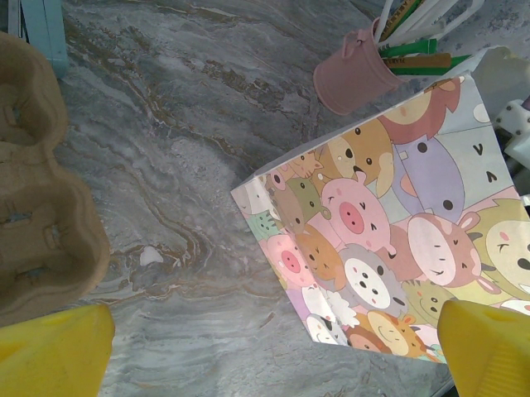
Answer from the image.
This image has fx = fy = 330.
Input: Suppose a pointer is wrongly resting on the brown pulp cup carrier instead of the pink cup. To fix it, should it slide right or left in the picture?
[A] left
[B] right
Output: B
Input: If something is placed just right of the pink cup in the picture, is it on the side of the pink cup that faces the brown pulp cup carrier?
[A] no
[B] yes
Output: A
Input: A time-of-flight sensor at the camera times light round trips. Which gives the shorter round trip: the pink cup or the brown pulp cup carrier?
[A] the pink cup
[B] the brown pulp cup carrier
Output: B
Input: Would the pink cup need a longer hook than the brown pulp cup carrier to pull it in to the camera?
[A] no
[B] yes
Output: B
Input: Reading the picture as a north-up map, is the pink cup further south than the brown pulp cup carrier?
[A] no
[B] yes
Output: A
Input: If you spun the picture half a turn, which of the pink cup or the brown pulp cup carrier would sit higher in the frame?
[A] the brown pulp cup carrier
[B] the pink cup
Output: A
